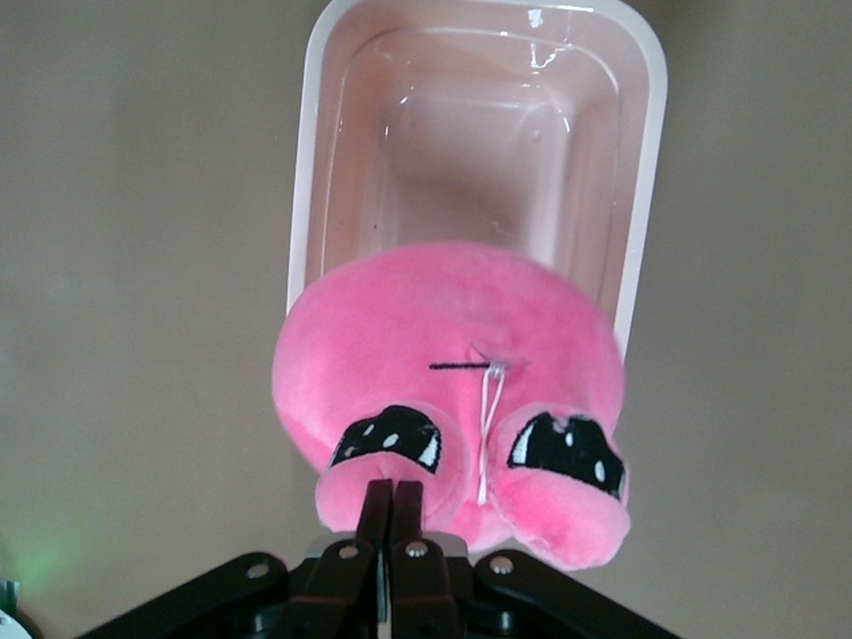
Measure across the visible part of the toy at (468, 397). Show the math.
True size ≈ 14.6 cm
Endpoints: (274, 364), (616, 423)
Size in pixels = sqrt((616 - 274)^2 + (423 - 364)^2) = 347 px
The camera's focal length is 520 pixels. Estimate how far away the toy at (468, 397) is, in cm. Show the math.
Distance = focal length * true size / size in pixels = 520 * 14.6 / 347 = 21.9 cm
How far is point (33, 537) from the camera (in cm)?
55.3
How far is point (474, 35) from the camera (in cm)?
40.8
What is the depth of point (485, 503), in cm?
17.9
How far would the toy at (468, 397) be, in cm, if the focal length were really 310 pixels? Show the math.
Distance = focal length * true size / size in pixels = 310 * 14.6 / 347 = 13.0 cm
